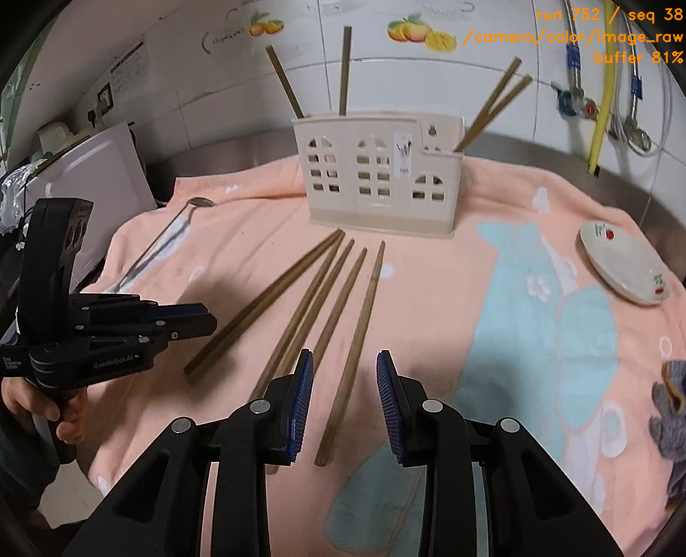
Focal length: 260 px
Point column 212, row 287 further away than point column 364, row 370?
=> yes
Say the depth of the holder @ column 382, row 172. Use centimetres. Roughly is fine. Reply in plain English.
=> The holder @ column 382, row 172 sits about 26 centimetres away.
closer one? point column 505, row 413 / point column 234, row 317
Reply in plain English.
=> Point column 505, row 413 is closer.
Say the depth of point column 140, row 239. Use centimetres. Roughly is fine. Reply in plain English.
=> Depth: 36 centimetres.
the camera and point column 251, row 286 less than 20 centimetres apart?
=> no
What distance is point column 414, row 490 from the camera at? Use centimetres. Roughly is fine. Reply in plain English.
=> About 12 centimetres.
